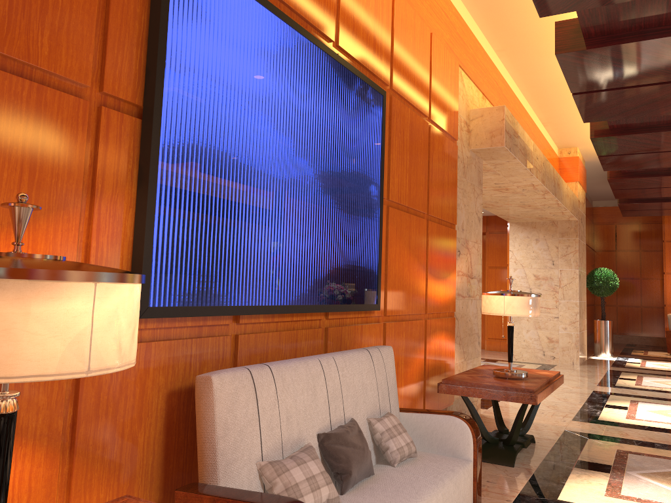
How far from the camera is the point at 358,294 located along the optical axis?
3473 millimetres

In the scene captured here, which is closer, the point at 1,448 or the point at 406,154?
the point at 1,448

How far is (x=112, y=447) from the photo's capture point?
196cm

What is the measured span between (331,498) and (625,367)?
10.2 metres

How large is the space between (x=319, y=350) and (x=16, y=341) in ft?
7.80

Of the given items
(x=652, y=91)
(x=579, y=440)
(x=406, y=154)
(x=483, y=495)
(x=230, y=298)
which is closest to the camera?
(x=230, y=298)

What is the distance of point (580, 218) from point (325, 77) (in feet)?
31.9

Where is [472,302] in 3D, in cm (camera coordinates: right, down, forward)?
(141, 76, 597)

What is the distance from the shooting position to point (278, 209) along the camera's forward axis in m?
2.76

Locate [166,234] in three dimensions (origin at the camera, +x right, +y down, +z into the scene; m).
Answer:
(-0.62, 0.02, 2.12)

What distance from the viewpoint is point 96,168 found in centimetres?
193

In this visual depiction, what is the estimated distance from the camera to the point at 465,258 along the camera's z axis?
577 centimetres

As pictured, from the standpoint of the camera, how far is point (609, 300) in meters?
16.9

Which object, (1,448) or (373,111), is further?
(373,111)

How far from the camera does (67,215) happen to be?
1.83m

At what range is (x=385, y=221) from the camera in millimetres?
3973

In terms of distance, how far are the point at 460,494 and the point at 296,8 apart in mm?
2596

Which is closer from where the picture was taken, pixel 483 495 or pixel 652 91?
pixel 483 495

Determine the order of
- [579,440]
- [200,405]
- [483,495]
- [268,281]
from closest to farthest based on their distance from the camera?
[200,405], [268,281], [483,495], [579,440]

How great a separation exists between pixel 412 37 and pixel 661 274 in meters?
15.0

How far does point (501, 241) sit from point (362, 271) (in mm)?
10235

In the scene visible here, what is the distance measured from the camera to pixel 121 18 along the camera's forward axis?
6.66 feet

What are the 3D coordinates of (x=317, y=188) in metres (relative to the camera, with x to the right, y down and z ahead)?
(-0.10, -0.21, 3.08)
